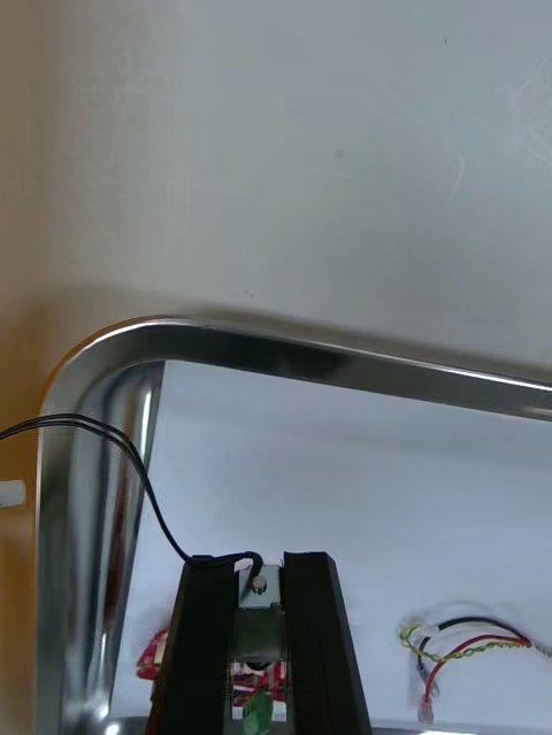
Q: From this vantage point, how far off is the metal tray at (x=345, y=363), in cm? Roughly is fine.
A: Around 12 cm
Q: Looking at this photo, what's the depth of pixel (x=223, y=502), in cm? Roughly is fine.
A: Around 17 cm
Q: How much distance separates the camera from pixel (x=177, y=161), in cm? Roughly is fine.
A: Around 13 cm
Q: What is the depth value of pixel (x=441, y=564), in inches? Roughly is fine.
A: Around 8 in
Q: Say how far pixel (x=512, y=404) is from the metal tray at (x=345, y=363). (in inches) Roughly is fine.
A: Around 2 in
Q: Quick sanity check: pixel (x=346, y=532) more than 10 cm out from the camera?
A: Yes
